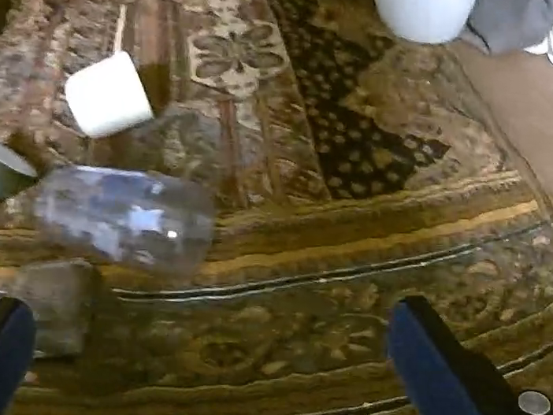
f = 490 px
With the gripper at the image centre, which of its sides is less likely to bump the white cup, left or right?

Right

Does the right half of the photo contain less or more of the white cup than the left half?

Less

